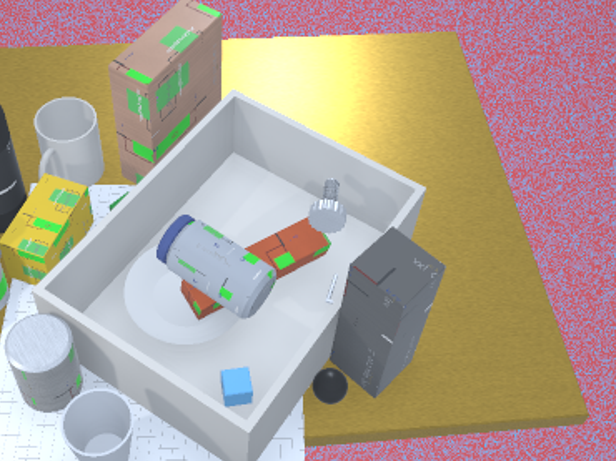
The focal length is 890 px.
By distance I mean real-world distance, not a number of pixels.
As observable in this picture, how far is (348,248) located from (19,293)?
43.9 centimetres

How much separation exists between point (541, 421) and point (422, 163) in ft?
1.353

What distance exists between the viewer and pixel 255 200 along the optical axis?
1.252 metres

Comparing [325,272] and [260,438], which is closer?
[260,438]

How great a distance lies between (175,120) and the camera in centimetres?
118.8

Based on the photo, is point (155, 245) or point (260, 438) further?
point (155, 245)

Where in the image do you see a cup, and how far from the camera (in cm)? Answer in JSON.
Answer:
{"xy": [99, 430], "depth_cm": 102.3}

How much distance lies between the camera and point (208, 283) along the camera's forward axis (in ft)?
3.465

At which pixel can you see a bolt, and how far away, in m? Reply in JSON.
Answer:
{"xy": [328, 210], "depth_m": 1.119}

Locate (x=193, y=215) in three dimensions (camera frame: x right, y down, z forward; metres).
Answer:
(-0.158, -0.021, 1.228)

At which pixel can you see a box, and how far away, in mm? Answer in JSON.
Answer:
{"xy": [385, 310], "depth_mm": 950}

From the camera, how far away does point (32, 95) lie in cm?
134.0

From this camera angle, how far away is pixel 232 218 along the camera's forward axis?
1.230 m

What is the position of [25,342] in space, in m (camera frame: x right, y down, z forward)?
(-0.312, 0.123, 0.974)

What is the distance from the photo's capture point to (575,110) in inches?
96.15

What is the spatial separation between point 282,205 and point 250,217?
0.162ft

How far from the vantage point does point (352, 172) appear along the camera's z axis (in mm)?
1182

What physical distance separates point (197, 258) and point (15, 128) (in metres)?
0.429

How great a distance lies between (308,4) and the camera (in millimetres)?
2620
